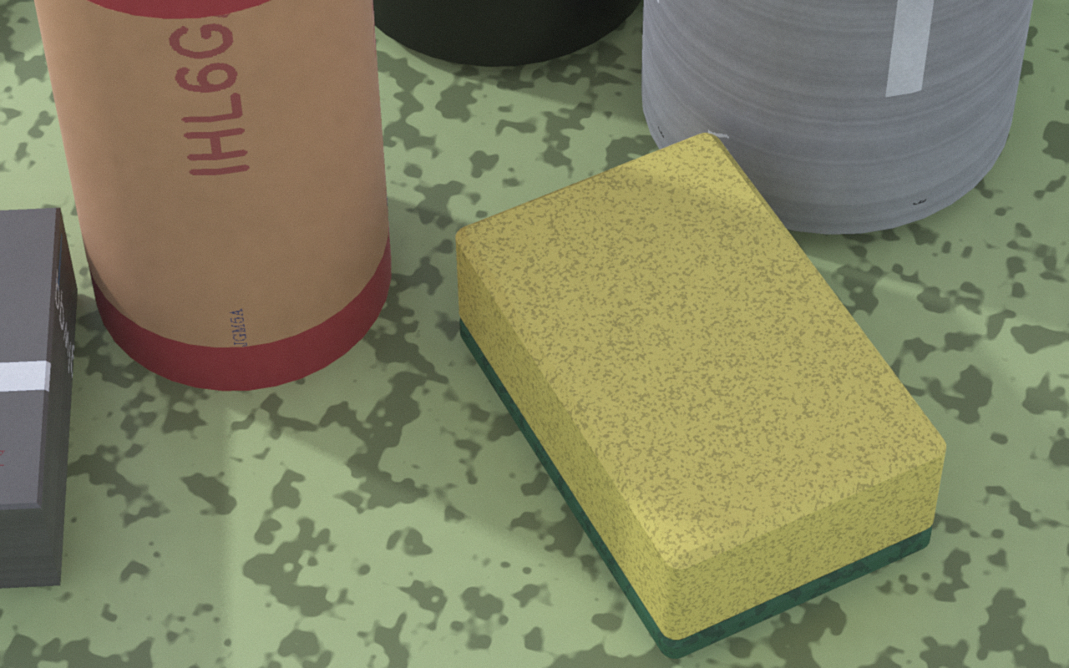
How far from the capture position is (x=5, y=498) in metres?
0.557

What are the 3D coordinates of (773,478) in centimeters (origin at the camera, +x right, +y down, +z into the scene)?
(4.5, 2.7, 55.1)

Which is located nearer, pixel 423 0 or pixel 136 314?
pixel 136 314

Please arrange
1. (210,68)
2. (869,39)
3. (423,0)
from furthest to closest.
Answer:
(423,0)
(869,39)
(210,68)

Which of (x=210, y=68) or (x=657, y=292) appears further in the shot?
(x=657, y=292)

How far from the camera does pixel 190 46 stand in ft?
1.729

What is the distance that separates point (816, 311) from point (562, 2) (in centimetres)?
11.2

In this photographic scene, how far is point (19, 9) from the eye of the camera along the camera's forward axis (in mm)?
678

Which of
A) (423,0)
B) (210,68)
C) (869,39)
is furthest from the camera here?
(423,0)

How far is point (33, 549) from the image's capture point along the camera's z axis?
0.567 metres

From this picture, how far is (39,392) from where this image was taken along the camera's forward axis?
0.573 meters

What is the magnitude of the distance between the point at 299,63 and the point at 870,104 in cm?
12.4

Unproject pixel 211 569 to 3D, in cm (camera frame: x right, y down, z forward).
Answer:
(-6.4, 4.7, 58.1)

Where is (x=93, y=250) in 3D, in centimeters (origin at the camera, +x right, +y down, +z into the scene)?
(-9.0, -1.7, 59.6)

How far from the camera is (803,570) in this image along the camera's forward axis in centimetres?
56.4

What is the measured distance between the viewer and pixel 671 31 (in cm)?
60.8

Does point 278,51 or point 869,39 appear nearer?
point 278,51

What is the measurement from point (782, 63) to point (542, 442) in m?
0.091

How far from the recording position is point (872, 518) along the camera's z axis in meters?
0.562

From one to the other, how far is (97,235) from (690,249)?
0.120 m

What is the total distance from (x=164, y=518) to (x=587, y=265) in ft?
0.328

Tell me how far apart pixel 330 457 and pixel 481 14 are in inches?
4.43

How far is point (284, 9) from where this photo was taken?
0.528 metres
